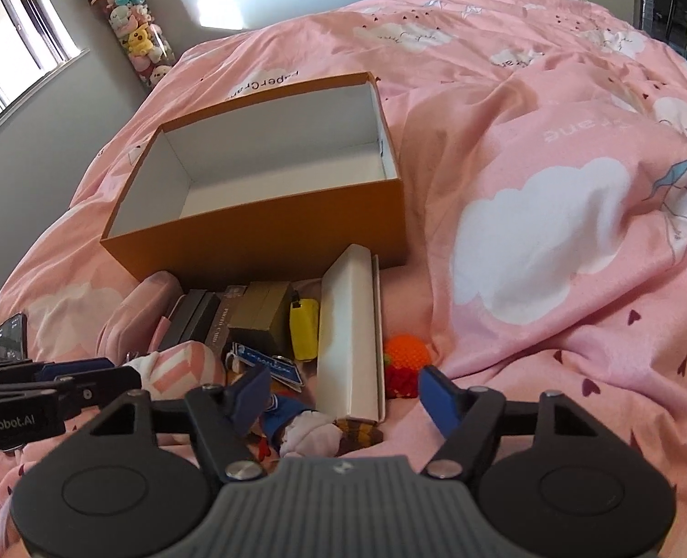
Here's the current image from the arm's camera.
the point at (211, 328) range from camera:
29.7 centimeters
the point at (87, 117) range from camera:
128.6 centimeters
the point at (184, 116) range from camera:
38.4 centimeters
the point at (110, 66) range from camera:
136.5 centimeters
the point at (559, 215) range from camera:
19.1 centimeters
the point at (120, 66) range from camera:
144.1 centimeters
